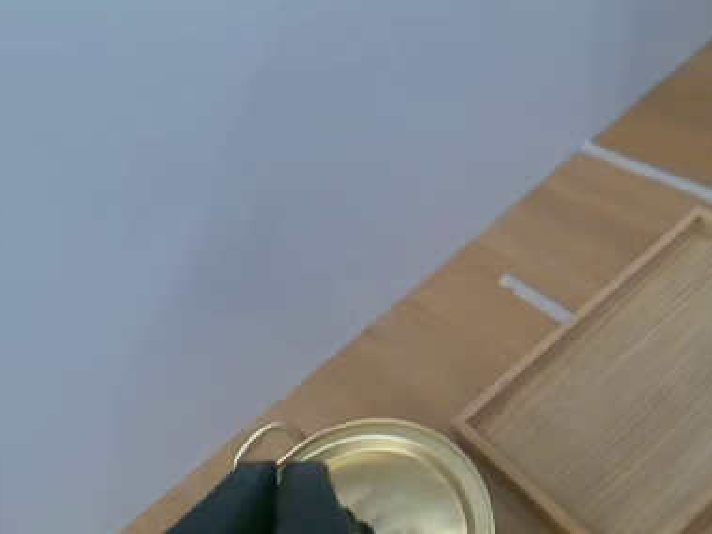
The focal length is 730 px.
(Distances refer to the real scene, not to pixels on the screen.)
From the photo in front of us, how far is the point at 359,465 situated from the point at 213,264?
6.93 inches

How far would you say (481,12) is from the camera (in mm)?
555

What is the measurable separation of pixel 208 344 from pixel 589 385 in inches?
10.98

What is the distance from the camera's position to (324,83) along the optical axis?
19.92 inches

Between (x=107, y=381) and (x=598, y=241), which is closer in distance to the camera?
(x=107, y=381)

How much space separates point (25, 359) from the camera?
467mm

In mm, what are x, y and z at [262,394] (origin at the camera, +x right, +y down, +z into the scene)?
(-78, 107, 601)

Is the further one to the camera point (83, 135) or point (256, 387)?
point (256, 387)

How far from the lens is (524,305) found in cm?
58.8

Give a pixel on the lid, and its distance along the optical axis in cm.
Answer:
(412, 518), 41.4 cm

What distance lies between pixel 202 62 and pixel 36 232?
143 mm

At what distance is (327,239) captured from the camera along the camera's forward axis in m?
0.568

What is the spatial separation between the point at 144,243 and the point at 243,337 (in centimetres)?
12.0

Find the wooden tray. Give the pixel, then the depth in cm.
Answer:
[683,376], 48.4 cm

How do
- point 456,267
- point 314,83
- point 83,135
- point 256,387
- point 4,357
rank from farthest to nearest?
point 456,267 > point 256,387 > point 314,83 > point 4,357 > point 83,135

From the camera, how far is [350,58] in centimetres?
51.0

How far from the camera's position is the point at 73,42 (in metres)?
0.404

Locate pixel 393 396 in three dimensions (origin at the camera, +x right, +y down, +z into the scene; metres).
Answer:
(0.030, 0.103, 0.572)

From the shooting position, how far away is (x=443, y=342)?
591mm
